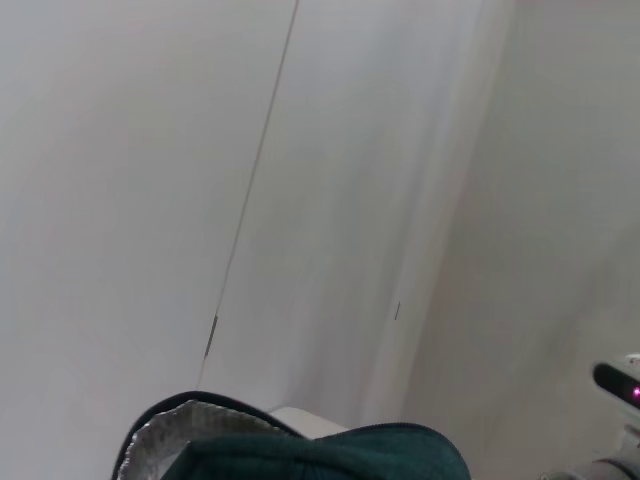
Operator: am i right that pixel (346, 20) is further from camera than pixel (568, 113)
Robot: No
Operator: Which is nearer to the camera, would you say: pixel (194, 337) or pixel (477, 171)?
Robot: pixel (194, 337)
Operator: What's the distance to pixel (26, 24) from the camera position in mm? Digits only.
Robot: 340
Operator: I'd like to know which is nearer the camera: pixel (456, 298) or pixel (240, 366).
Robot: pixel (240, 366)
